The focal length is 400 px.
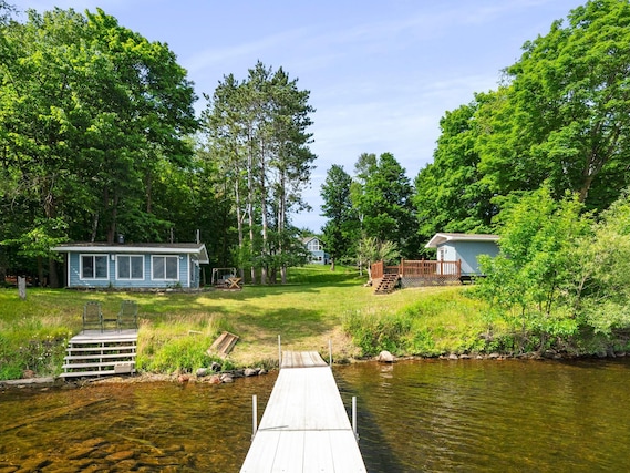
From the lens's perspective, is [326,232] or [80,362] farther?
[326,232]

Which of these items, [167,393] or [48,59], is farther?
[48,59]

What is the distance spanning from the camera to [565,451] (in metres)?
7.81

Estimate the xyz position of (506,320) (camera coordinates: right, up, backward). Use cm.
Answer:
(778, -342, -1614)

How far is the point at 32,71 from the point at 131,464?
27.6m

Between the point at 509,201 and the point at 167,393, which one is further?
the point at 509,201

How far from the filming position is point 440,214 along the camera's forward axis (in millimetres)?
38512

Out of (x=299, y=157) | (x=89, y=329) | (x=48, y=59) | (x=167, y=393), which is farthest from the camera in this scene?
(x=299, y=157)

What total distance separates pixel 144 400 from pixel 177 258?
18337mm

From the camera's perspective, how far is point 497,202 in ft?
97.6

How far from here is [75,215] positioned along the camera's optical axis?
32802 millimetres

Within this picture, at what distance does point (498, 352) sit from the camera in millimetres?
16405

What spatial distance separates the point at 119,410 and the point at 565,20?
3326 centimetres

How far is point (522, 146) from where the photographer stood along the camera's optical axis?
2883cm

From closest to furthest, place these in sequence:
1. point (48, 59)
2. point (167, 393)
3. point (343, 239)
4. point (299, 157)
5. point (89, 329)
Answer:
point (167, 393), point (89, 329), point (48, 59), point (299, 157), point (343, 239)

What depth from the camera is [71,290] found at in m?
25.2

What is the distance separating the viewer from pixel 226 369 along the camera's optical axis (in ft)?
44.8

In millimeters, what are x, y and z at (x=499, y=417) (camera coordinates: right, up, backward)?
(4467, -4361, -9598)

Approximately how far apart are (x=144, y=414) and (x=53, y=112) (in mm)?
22631

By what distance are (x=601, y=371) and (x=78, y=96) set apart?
32.3 meters

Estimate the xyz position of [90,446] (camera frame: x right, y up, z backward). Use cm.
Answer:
(-455, -426, -808)

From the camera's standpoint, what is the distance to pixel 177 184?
4122cm

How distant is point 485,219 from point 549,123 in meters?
10.9
